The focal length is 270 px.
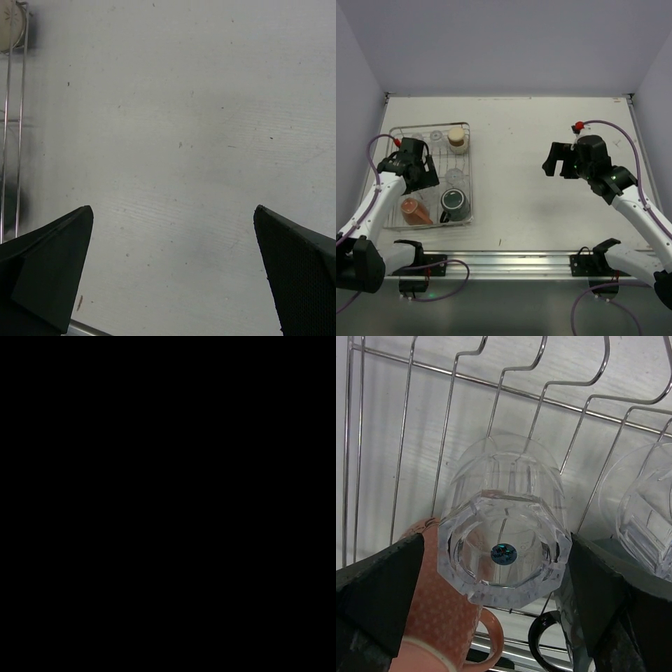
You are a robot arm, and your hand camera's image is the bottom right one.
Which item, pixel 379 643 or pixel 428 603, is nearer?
pixel 379 643

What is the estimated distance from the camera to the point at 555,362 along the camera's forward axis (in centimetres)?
20.0

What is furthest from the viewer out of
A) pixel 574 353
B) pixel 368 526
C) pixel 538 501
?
pixel 368 526

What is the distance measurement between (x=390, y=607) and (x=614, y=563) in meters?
0.091

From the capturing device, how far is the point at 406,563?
12.6 centimetres

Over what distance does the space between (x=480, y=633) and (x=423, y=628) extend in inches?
7.36

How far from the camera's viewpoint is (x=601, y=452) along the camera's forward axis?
224 millimetres

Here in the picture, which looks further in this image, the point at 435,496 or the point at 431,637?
the point at 435,496

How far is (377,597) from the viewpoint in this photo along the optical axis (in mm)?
100

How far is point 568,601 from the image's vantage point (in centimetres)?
20.0

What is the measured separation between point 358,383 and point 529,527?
182mm

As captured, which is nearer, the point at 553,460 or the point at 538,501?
the point at 538,501

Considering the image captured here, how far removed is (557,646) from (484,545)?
0.794 ft

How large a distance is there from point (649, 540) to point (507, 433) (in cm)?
13.1

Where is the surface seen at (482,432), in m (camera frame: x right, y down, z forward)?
(-0.017, -0.058, 0.222)

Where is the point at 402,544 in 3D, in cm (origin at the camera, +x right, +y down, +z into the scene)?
(-4.7, 1.9, 12.6)

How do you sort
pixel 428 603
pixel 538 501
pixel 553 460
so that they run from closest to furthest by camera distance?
1. pixel 538 501
2. pixel 428 603
3. pixel 553 460

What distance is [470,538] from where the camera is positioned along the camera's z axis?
133mm

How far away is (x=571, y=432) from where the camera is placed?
21.9cm

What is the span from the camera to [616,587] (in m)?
0.091

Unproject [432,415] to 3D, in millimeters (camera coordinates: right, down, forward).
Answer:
(-57, -70, 218)

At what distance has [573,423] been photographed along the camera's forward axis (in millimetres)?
217

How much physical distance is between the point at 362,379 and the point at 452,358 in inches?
2.79
